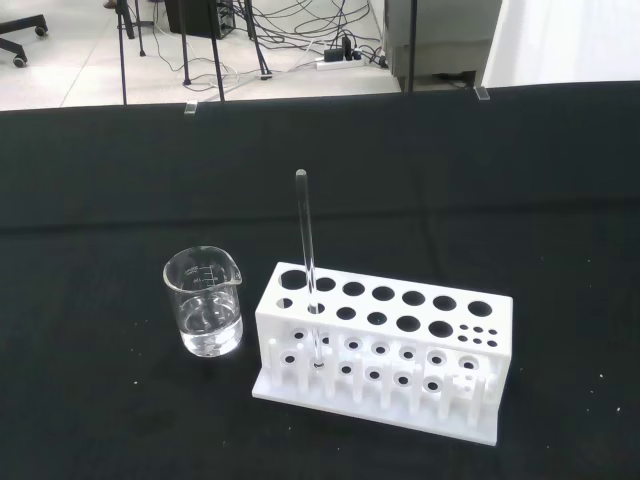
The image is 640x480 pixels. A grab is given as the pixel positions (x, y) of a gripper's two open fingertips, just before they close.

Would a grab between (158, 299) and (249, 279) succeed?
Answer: Yes

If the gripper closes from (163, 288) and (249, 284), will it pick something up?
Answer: Yes

